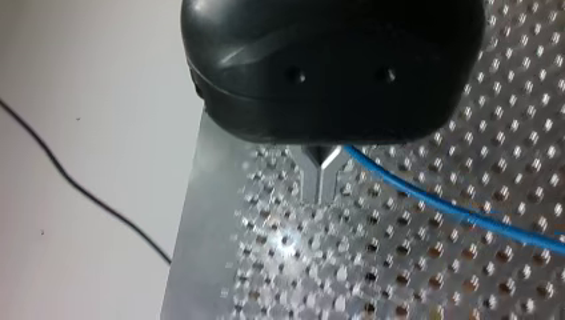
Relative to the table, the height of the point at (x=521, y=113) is 0 cm.
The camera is 28 cm above the table.
